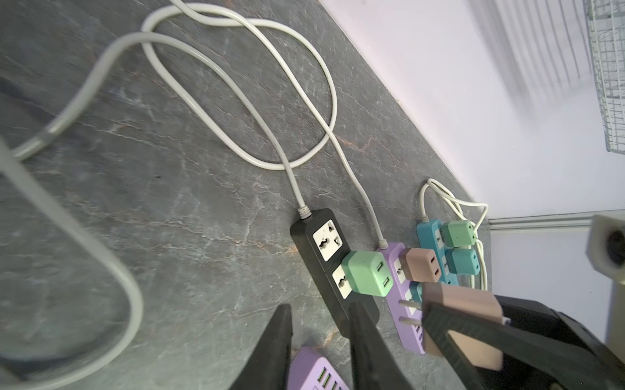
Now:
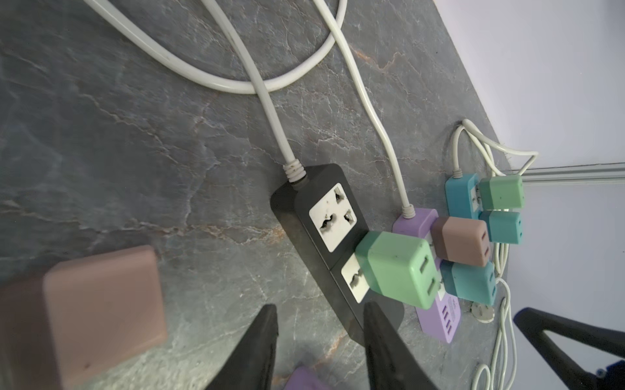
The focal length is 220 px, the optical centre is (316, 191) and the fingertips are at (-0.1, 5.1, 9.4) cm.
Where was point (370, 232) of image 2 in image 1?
[351, 251]
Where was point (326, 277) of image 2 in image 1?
[323, 279]
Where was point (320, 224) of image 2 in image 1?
[319, 243]
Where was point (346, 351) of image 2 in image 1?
[338, 345]
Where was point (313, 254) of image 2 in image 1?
[315, 261]
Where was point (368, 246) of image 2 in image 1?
[349, 258]
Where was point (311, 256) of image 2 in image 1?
[313, 263]
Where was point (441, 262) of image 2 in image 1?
[410, 282]
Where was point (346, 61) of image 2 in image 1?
[335, 147]
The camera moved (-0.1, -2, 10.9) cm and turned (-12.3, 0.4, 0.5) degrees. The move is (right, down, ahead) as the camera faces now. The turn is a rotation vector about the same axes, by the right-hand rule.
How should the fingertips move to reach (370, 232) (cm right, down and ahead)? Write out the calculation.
Match in image 1: (351, 251)
Lens distortion: small, but non-square pixels can throw off triangulation
Estimated depth ≈ 17.2 cm
Right of the camera ≈ 4.2 cm
Down from the camera ≈ 3.0 cm
Offset = (right, down, depth) - fingertips = (4.2, 3.0, 17.2) - (-0.1, 5.1, 9.4) = (4.3, -2.1, 7.8) cm
Would closing now pinch that exact spot? no
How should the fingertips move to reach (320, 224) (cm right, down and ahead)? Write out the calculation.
Match in image 1: (319, 243)
Lens distortion: small, but non-square pixels can throw off triangulation
Estimated depth ≈ 14.6 cm
Right of the camera = (x - centre x) × depth / focal length = (320 - 316) × 14.6 / 220 = 0.3 cm
Down from the camera = (y - centre y) × depth / focal length = (224 - 191) × 14.6 / 220 = 2.2 cm
Offset = (right, down, depth) - fingertips = (0.3, 2.2, 14.6) - (-0.1, 5.1, 9.4) = (0.4, -2.9, 5.2) cm
Would closing now pinch that exact spot? no
